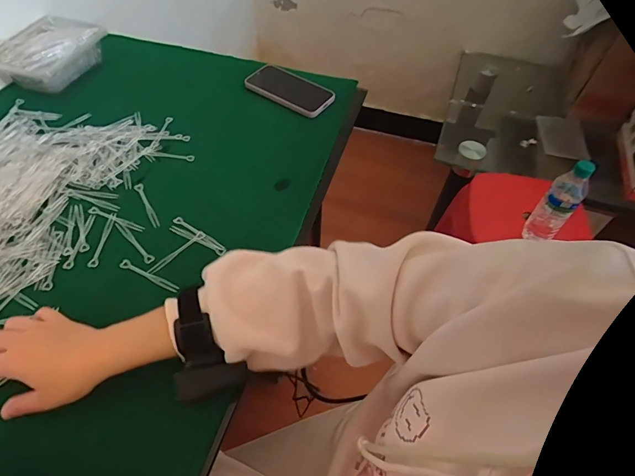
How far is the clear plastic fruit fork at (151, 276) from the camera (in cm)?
49.4
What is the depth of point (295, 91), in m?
0.723
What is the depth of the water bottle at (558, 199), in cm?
84.4
